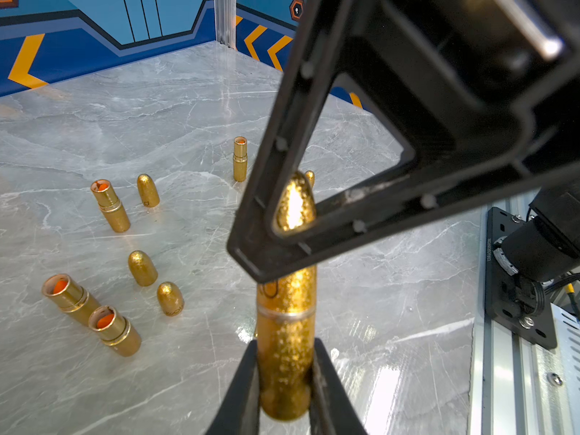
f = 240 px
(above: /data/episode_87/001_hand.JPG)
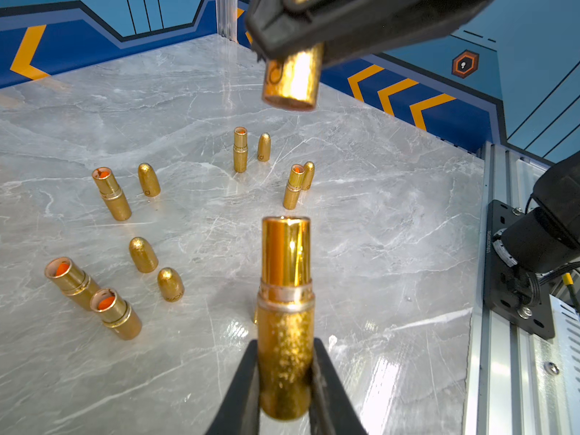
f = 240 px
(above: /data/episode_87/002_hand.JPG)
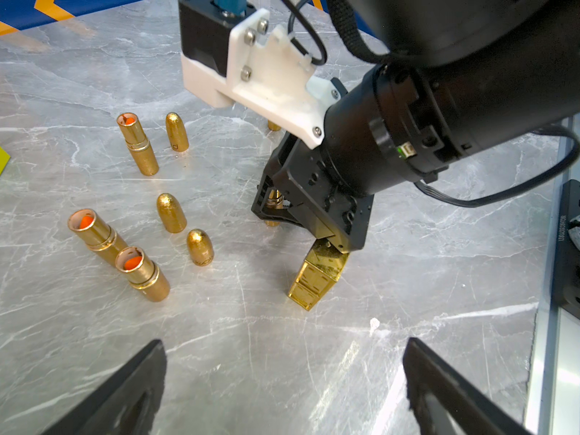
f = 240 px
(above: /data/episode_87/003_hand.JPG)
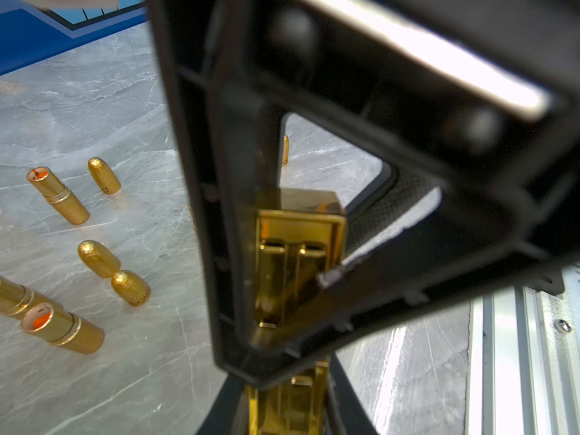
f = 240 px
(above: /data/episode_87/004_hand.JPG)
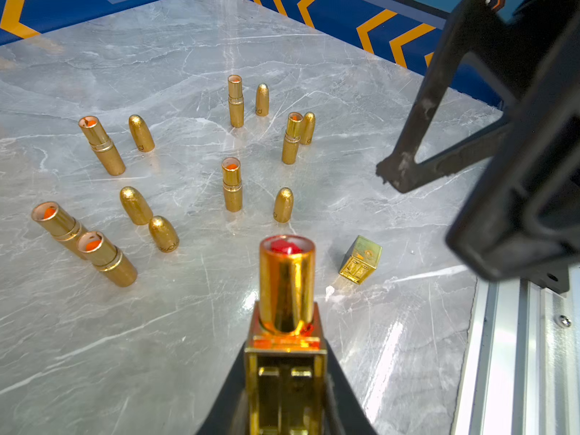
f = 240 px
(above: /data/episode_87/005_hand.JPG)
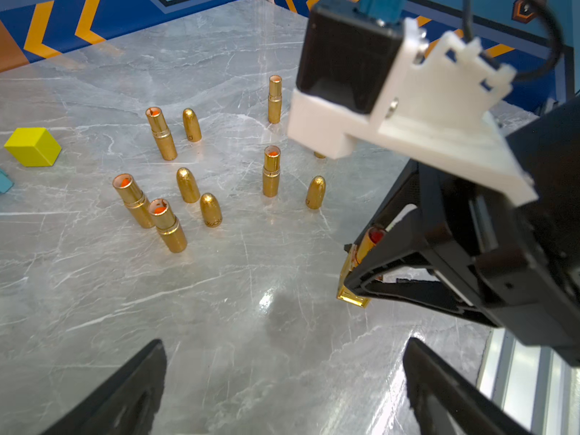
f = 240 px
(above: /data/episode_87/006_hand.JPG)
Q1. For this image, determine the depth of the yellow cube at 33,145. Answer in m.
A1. 0.256 m

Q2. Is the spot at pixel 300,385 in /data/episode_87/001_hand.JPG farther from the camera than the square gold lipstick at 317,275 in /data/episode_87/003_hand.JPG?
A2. no

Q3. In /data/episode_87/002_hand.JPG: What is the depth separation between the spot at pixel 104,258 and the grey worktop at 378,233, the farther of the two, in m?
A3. 0.084 m

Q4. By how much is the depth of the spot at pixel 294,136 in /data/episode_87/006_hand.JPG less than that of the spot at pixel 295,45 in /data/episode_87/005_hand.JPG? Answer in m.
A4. 0.372 m

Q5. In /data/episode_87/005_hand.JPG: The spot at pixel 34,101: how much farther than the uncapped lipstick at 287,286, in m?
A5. 0.238 m

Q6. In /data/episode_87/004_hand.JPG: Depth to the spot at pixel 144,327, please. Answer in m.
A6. 0.201 m

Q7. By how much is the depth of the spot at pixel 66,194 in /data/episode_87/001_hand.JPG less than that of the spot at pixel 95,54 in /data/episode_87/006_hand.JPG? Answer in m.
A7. 0.134 m

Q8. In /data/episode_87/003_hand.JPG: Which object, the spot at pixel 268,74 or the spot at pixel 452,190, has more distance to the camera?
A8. the spot at pixel 452,190

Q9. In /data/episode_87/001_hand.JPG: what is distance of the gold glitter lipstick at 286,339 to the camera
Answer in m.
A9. 0.075 m

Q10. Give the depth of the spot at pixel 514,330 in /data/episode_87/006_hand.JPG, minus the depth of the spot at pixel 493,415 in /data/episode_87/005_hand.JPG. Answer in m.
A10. -0.105 m

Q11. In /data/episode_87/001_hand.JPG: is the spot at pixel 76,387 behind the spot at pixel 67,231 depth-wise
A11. no

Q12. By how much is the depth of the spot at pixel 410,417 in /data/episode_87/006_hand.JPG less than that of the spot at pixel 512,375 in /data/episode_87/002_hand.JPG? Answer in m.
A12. 0.060 m

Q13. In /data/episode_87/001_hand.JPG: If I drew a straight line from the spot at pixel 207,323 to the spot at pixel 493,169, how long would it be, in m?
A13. 0.238 m

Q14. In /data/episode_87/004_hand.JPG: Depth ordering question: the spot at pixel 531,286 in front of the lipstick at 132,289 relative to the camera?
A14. no

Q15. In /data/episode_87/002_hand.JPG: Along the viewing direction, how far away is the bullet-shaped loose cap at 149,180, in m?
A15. 0.281 m

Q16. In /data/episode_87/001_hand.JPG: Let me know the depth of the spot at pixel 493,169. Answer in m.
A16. 0.048 m

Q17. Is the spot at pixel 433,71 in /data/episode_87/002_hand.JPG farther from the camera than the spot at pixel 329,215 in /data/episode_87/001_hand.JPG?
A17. yes

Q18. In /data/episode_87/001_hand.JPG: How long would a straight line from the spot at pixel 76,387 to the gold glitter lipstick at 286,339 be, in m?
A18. 0.214 m

